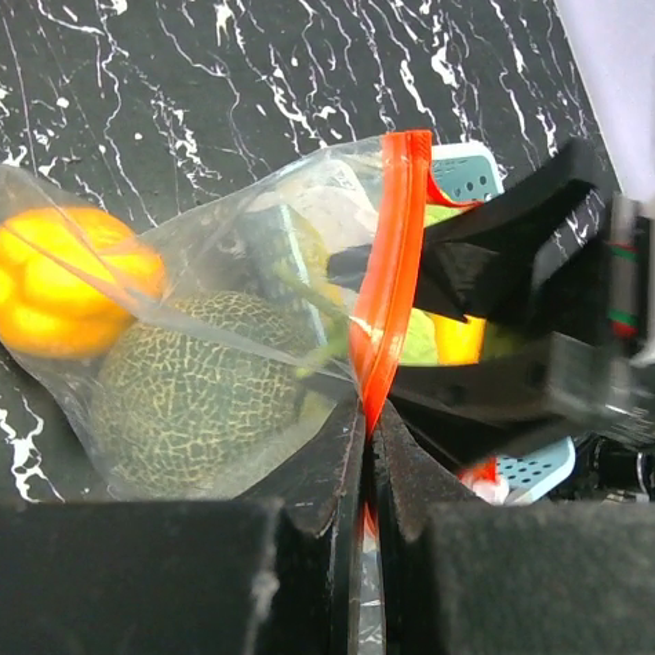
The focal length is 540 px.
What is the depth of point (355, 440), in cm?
10.8
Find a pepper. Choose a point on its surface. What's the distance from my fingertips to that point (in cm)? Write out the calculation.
Where the fingertips would meet: pixel (368, 403), depth ≈ 14.9 cm
Pepper: pixel (40, 262), depth ≈ 27.0 cm
Ahead = object depth - fingertip depth = 27.0 - 14.9 = 12.1 cm
Right of the fingertips ≈ -16.6 cm
Down from the fingertips ≈ -5.5 cm
Distance = √(ahead² + right² + down²) = √(12.1² + (-16.6)² + (-5.5)²) = 21.3 cm
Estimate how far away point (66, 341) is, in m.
0.29
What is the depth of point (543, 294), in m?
0.20
